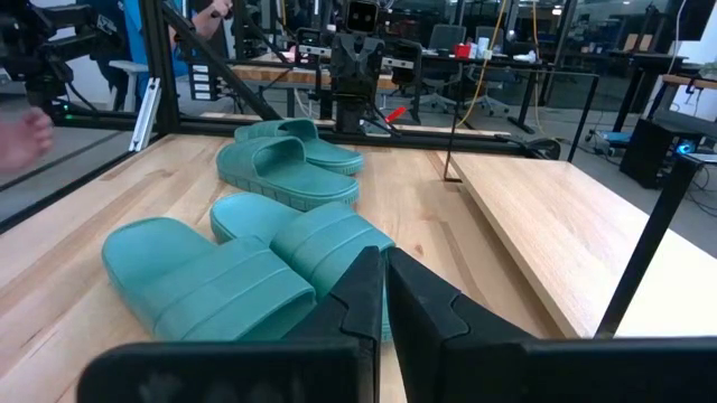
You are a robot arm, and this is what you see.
For the log: distance between the surface at <640, 37> and the surface at <593, 187>? Roughly is fine. -> 4118 millimetres
For the log: distance between the surface at <536, 48> and the surface at <587, 334>? Roughly is fine. -> 4775 millimetres
For the log: distance between the surface at <273, 204> and the surface at <247, 150>? Roughly is fine. -> 130 millimetres
Give me the range from the camera to the surface at <593, 187>. Roughly is fine. -> 495 millimetres
Farther one, the surface at <247, 150> or the surface at <640, 37>? -> the surface at <640, 37>
Camera distance of the surface at <175, 189>? Roughly is fine. -> 504 millimetres
So which is further, the surface at <273, 204> or the surface at <587, 334>? -> the surface at <273, 204>
